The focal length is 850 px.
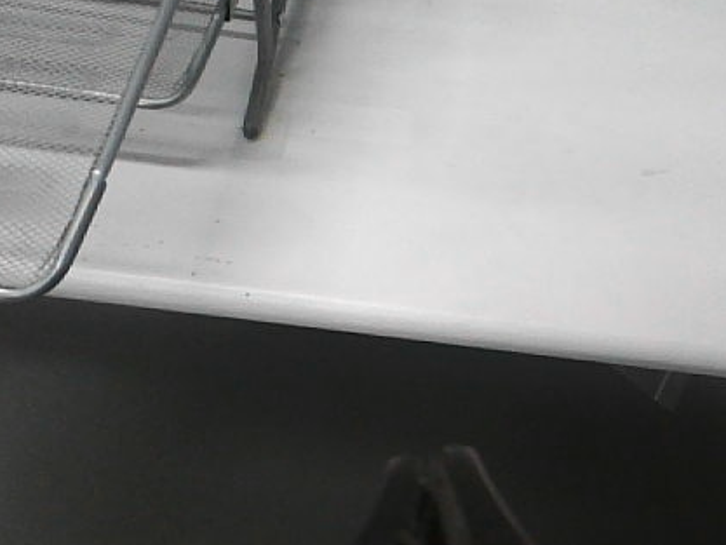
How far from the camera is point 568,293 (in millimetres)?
450

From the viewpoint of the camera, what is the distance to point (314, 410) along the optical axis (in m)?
1.162

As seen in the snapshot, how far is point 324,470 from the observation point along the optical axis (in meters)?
1.118

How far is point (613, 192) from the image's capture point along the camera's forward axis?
489 millimetres

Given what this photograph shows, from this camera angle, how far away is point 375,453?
1126mm

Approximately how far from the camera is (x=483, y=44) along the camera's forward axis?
56.3cm

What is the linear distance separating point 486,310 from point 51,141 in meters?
0.274

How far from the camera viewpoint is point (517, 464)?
1.105 m

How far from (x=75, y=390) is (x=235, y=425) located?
0.231 meters

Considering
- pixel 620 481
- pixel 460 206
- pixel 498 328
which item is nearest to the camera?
pixel 498 328

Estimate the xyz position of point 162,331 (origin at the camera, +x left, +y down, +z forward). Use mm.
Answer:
(275, 82, 1208)

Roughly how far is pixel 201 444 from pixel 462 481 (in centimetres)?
108.8

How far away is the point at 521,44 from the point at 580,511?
0.706 m

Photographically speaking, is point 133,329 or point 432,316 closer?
point 432,316

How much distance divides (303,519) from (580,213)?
0.730 metres

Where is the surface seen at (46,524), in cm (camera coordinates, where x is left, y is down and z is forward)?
(39.6, 31.8, 111.2)

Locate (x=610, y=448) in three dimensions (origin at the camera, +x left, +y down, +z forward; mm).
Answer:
(-328, 234, 1108)

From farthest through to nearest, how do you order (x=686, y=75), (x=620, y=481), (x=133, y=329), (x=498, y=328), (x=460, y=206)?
(x=133, y=329)
(x=620, y=481)
(x=686, y=75)
(x=460, y=206)
(x=498, y=328)

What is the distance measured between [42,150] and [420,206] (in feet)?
0.727

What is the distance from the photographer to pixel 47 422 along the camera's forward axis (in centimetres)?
118.5

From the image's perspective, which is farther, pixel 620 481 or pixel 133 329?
pixel 133 329

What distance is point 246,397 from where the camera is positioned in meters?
1.180

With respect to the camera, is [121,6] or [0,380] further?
[0,380]
